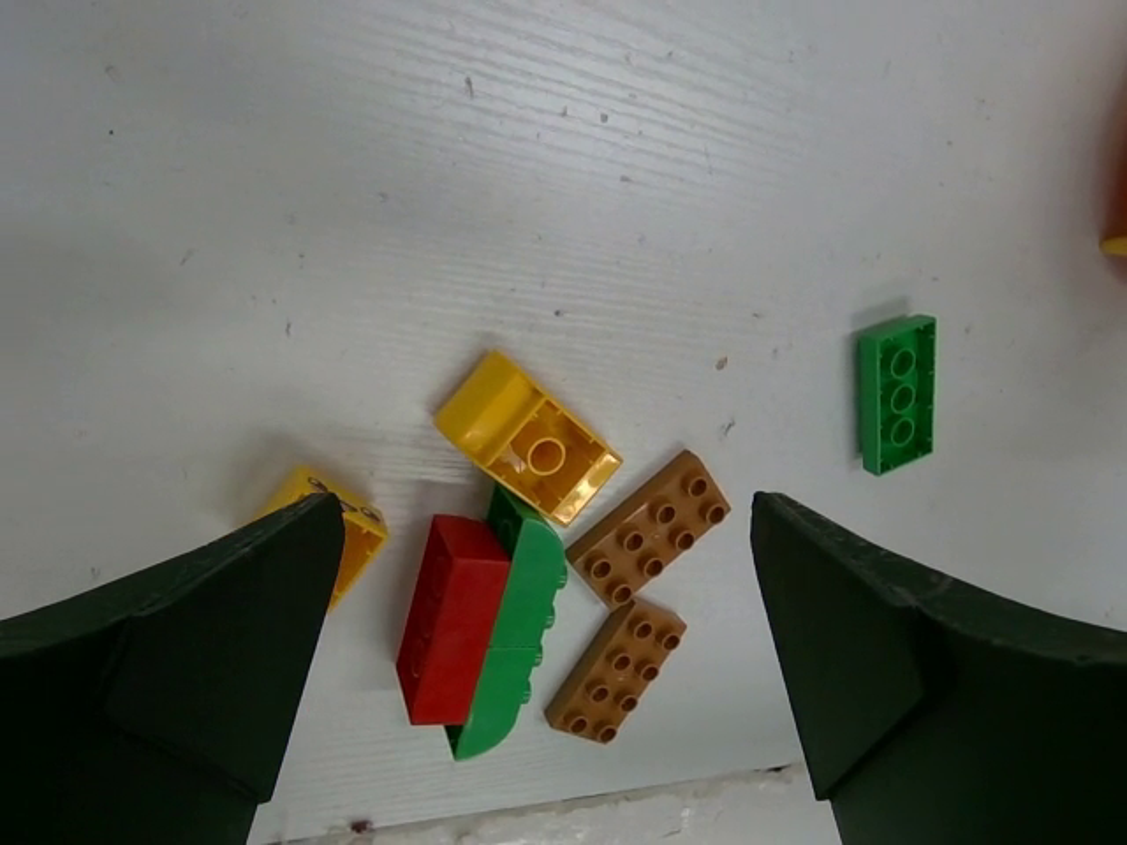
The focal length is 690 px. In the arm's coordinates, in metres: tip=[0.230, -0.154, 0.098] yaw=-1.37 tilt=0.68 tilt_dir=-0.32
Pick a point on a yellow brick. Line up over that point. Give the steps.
Yellow brick: at (525, 439)
Where the gripper would land: (461, 417)
Gap right in the picture ≈ 0.020 m
Gap up in the picture ≈ -0.008 m
Picture right, in the arm's axes = (cos(yaw), sin(yaw)) = (cos(-1.37), sin(-1.37)) = (0.199, -0.980)
Picture up, in the arm's axes = (-sin(yaw), cos(yaw)) = (0.980, 0.199)
Move = gap right × picture right + gap up × picture up = 0.020 × (0.199, -0.980) + (-0.008) × (0.980, 0.199) = (-0.004, -0.021) m
Goal = tip + move = (0.230, -0.154) + (-0.004, -0.021) = (0.226, -0.175) m
Length of the move = √((-0.004)² + (-0.021)²) = 0.021 m
Lined up already (within 0.02 m)? 0.021 ≥ 0.02, so no
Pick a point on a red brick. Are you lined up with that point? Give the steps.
Red brick: at (455, 617)
Where the gripper would land: (461, 417)
Gap right in the picture ≈ -0.008 m
Gap up in the picture ≈ -0.062 m
Picture right, in the arm's axes = (cos(yaw), sin(yaw)) = (cos(-1.37), sin(-1.37)) = (0.199, -0.980)
Picture up, in the arm's axes = (-sin(yaw), cos(yaw)) = (0.980, 0.199)
Move = gap right × picture right + gap up × picture up = -0.008 × (0.199, -0.980) + (-0.062) × (0.980, 0.199) = (-0.062, -0.004) m
Goal = tip + move = (0.230, -0.154) + (-0.062, -0.004) = (0.168, -0.158) m
Length of the move = √((-0.062)² + (-0.004)²) = 0.062 m
Lined up (within 0.02 m)? 0.062 ≥ 0.02, so no
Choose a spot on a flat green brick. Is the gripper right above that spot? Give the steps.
Flat green brick: at (897, 393)
Where the gripper would land: (461, 417)
Gap right in the picture ≈ 0.192 m
Gap up in the picture ≈ -0.015 m (measured parallel to the ground, though from here the point appears above the landing spot)
Picture right, in the arm's axes = (cos(yaw), sin(yaw)) = (cos(-1.37), sin(-1.37)) = (0.199, -0.980)
Picture up, in the arm's axes = (-sin(yaw), cos(yaw)) = (0.980, 0.199)
Move = gap right × picture right + gap up × picture up = 0.192 × (0.199, -0.980) + (-0.015) × (0.980, 0.199) = (0.024, -0.191) m
Goal = tip + move = (0.230, -0.154) + (0.024, -0.191) = (0.254, -0.345) m
Length of the move = √(0.024² + (-0.191)²) = 0.193 m
Lined up (within 0.02 m)? 0.193 ≥ 0.02, so no
